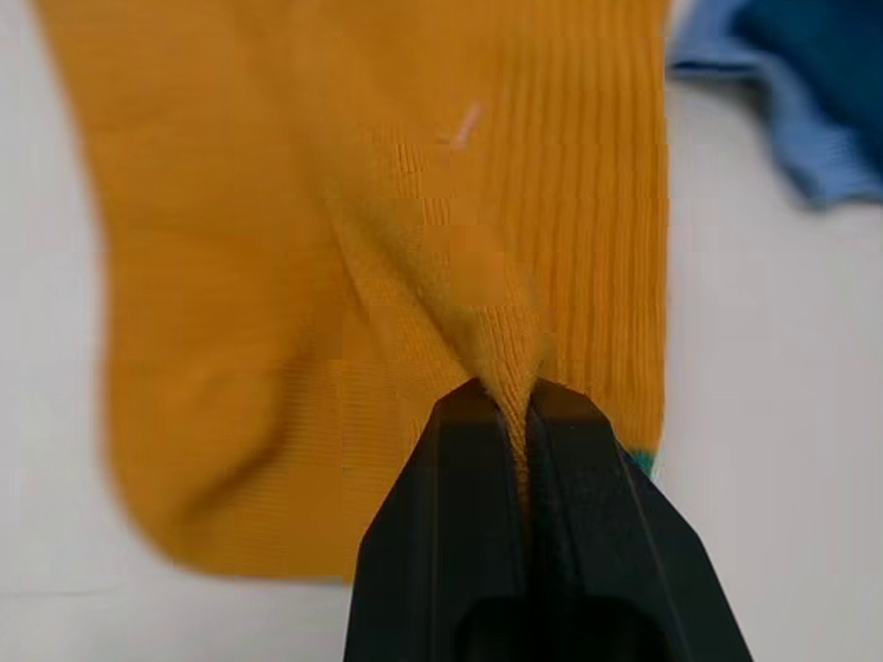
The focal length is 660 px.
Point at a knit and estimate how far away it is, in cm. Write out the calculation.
Position in the image: (376, 148)
Opposite edges: (106, 253), (665, 253)
Size in the image = 665 − 106 = 559 px
True size ≈ 11.2 cm
Depth = focal length × true size / size in the image = 660 × 11.2 / 559 = 13.2 cm
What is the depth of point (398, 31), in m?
0.144
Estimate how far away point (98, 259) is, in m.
0.130
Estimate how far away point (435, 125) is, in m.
0.138
